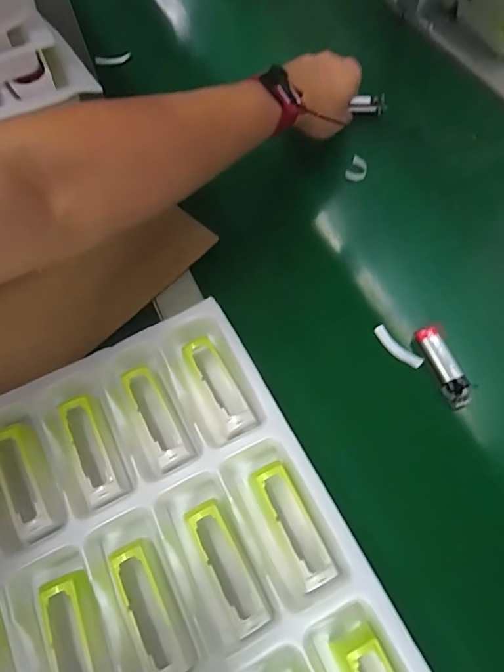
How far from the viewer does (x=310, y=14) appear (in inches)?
30.60

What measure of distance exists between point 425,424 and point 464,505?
0.320 ft

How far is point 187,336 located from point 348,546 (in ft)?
0.635

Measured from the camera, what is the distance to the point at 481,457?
19.68 inches

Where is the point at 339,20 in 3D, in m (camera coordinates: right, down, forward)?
(0.151, -0.544, 0.748)

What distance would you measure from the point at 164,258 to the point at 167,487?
0.640ft

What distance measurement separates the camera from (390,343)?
0.365 meters

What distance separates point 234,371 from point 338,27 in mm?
717

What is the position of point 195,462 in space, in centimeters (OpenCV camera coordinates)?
(-4.0, 8.9, 30.7)

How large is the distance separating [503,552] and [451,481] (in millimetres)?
84

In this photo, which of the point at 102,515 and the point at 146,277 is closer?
the point at 102,515

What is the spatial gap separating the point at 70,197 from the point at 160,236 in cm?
13.1

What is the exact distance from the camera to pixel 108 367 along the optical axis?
34.6 cm

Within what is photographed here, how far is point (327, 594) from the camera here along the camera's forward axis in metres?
0.273

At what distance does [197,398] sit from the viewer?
34.2cm

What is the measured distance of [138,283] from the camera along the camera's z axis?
0.385 m

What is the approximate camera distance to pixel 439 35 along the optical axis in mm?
542

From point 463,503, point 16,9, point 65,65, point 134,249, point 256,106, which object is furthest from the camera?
point 463,503

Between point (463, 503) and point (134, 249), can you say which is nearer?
point (134, 249)

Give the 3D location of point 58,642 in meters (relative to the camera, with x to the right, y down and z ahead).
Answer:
(-0.116, 0.182, 0.259)

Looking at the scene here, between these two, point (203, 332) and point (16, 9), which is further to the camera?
point (203, 332)

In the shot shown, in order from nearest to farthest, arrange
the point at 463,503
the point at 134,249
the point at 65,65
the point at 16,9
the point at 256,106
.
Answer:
the point at 16,9 → the point at 65,65 → the point at 256,106 → the point at 134,249 → the point at 463,503

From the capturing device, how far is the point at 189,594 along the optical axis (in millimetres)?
281
